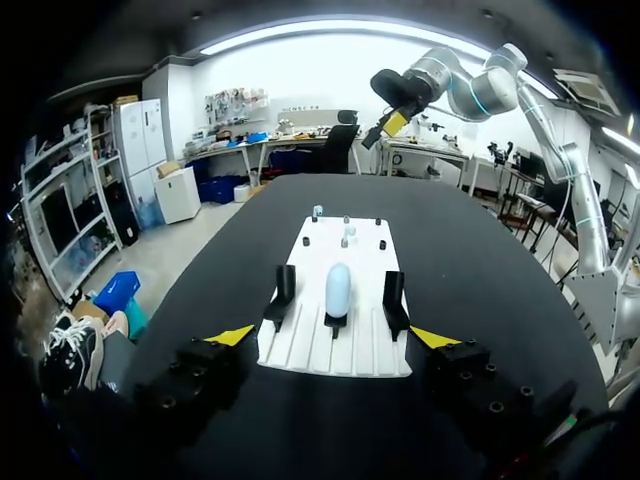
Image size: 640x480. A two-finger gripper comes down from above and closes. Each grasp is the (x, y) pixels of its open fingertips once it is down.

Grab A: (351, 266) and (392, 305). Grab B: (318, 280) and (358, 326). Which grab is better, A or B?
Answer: B

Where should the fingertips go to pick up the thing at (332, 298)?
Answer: [[314, 302], [359, 303]]

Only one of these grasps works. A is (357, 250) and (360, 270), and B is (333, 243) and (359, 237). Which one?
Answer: B

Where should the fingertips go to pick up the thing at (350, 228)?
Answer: [[335, 251], [357, 232]]

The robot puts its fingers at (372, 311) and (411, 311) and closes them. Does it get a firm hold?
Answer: Yes

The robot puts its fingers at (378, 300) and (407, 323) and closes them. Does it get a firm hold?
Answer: No

